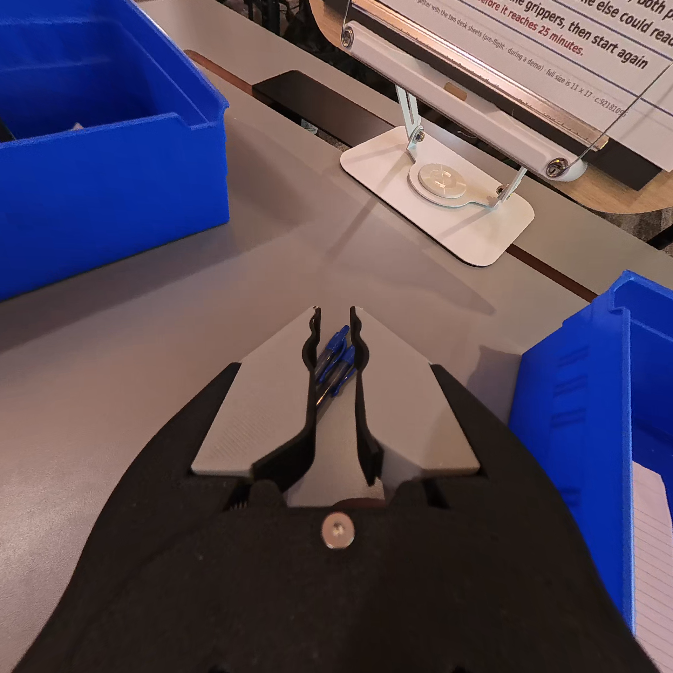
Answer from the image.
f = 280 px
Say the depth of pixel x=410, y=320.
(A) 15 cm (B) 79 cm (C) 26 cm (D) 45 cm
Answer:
C
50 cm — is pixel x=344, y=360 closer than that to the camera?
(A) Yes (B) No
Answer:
A
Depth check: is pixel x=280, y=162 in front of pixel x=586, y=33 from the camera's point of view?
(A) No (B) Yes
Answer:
A
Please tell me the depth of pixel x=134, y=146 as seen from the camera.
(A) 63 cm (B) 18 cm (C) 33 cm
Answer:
B
